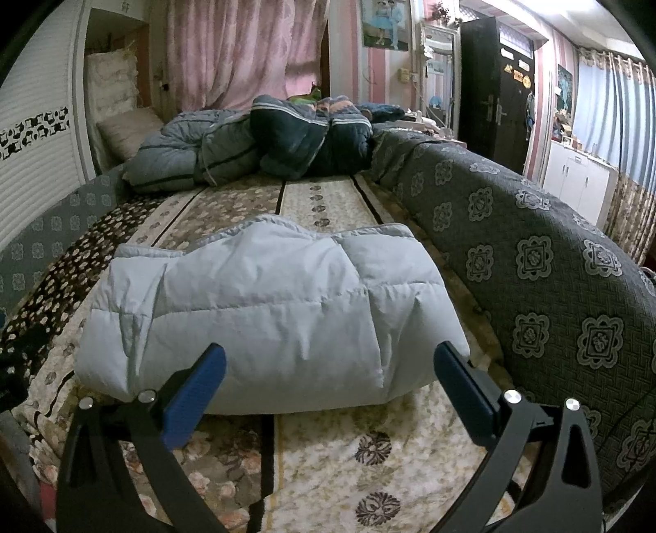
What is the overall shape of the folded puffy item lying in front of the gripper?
Roughly rectangular
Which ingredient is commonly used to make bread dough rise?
Yeast
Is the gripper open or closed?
Open
What distance separates the spot at pixel (x=349, y=447) from pixel (x=295, y=475), in centimetres?
7.4
I want to know how far pixel (x=457, y=70) is from the grey patterned spread at pixel (x=533, y=254). (Unit: centimetres)
241.3
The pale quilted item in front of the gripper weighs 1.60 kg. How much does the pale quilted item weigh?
1.60 kg
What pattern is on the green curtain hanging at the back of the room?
The curtain at the back is pink, not green
